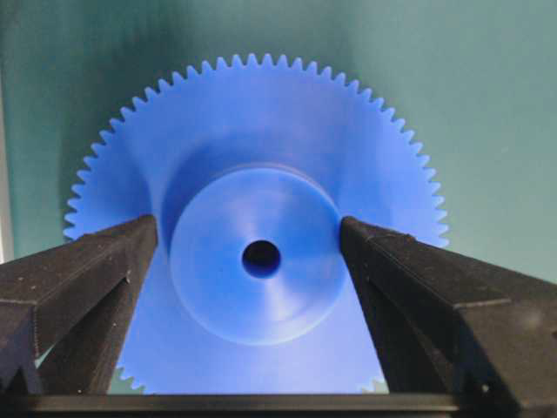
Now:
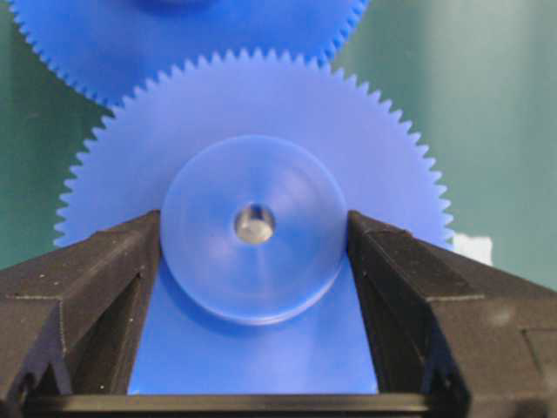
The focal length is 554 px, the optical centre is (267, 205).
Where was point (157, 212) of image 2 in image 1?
moved
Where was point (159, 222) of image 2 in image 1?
moved
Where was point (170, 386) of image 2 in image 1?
out of view
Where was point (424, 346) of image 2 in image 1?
on the gripper
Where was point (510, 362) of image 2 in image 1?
on the gripper
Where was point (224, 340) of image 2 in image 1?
out of view
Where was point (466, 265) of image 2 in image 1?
on the gripper
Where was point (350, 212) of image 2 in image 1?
moved
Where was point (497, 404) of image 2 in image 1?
on the gripper
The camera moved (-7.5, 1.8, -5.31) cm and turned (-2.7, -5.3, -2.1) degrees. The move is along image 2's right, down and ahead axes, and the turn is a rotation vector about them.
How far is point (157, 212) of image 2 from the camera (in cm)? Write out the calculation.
Same point in image 1: it moved, so can't triangulate
Depth ≈ 16.2 cm
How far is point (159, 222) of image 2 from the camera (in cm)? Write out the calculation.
Same point in image 1: it moved, so can't triangulate
Depth ≈ 15.9 cm
